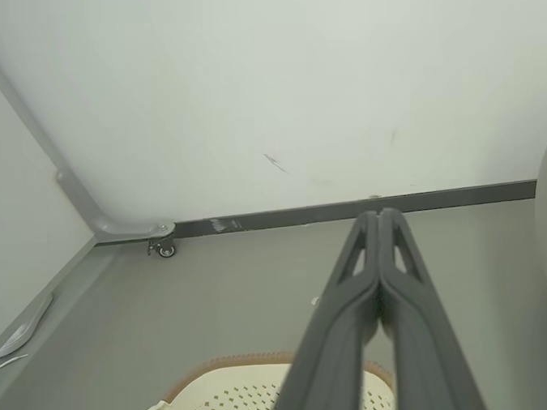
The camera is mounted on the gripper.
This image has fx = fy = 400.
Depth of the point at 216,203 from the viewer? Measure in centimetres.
95.0 centimetres
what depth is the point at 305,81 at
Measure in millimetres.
710 millimetres
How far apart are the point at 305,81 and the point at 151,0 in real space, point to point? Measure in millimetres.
280 millimetres
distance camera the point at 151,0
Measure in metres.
0.708 metres
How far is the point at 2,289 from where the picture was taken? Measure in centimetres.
84.0 centimetres
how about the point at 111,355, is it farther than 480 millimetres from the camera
yep
